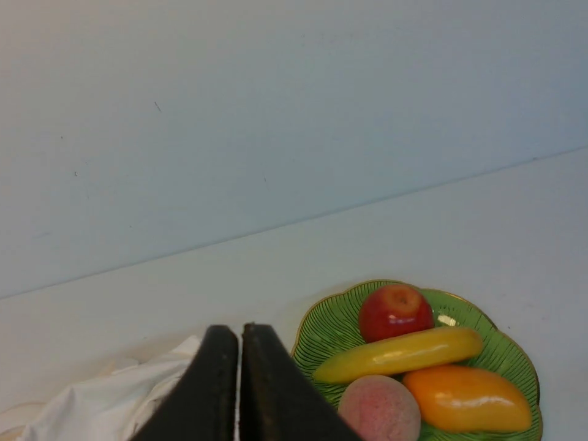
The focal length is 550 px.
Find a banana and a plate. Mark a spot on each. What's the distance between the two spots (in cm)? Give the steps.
Banana: at (443, 345), depth ≈ 53.5 cm
Plate: at (328, 332), depth ≈ 61.9 cm
Gap across the image ≈ 9.5 cm
Depth gap = 61.9 - 53.5 = 8.4 cm
Straight-line distance = √(gap across the image² + depth gap²) = √(9.5² + 8.4²) = 12.7 cm
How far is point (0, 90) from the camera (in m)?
0.51
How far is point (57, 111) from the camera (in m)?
0.55
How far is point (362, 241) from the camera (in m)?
0.76
